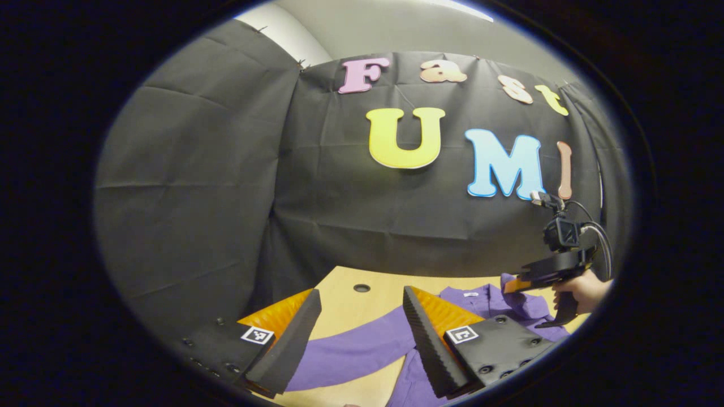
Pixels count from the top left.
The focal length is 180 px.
Of the spot at pixel 332,147 and the spot at pixel 501,240, the one farther from the camera is the spot at pixel 332,147.
The range from the camera to the spot at pixel 320,214 is 81.4 centimeters.
The spot at pixel 275,178 is at a depth of 91.4 centimeters.
